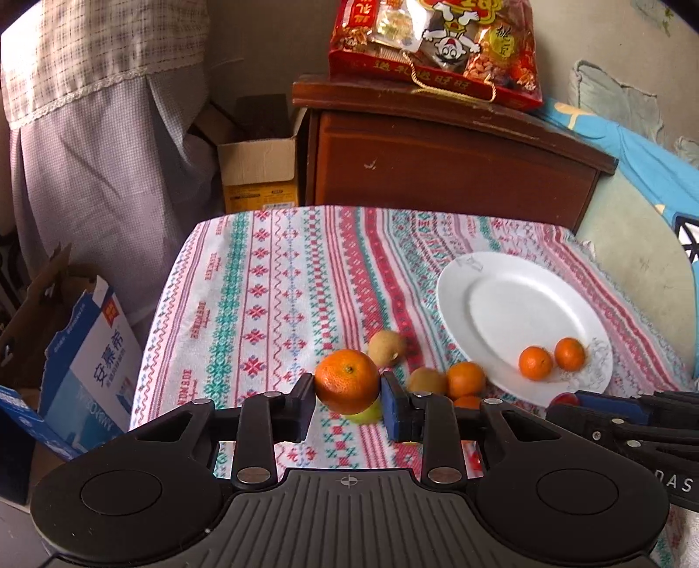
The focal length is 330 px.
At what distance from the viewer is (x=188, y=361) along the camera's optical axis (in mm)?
224

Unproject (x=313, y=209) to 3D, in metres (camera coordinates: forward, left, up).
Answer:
(0.369, 0.044, 0.108)

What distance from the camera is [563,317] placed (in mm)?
307

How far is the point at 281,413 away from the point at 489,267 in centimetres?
30.9

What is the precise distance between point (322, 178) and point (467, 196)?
197mm

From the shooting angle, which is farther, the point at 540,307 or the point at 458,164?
the point at 458,164

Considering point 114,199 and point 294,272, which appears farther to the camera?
point 114,199

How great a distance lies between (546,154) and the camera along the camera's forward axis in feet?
1.202

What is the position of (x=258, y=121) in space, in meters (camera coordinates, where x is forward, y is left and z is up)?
(0.673, 0.220, 0.431)

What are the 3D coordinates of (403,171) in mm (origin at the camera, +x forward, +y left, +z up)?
(382, -66, 163)

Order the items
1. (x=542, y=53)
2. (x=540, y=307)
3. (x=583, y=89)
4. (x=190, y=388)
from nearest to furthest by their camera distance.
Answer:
(x=190, y=388), (x=540, y=307), (x=583, y=89), (x=542, y=53)

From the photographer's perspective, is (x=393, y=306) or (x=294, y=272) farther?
(x=294, y=272)

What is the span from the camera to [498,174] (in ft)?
1.282

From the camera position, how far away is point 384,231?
0.385 metres

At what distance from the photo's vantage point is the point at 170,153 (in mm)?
388

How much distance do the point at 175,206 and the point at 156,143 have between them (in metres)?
0.113

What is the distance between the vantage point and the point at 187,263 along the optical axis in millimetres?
310

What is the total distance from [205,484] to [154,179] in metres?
0.459

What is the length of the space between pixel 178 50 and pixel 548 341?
1.999 feet

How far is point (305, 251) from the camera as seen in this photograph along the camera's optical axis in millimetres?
346

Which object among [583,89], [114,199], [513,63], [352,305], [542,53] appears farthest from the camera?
[542,53]

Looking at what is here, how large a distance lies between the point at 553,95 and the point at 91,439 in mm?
1201

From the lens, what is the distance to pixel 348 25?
408mm
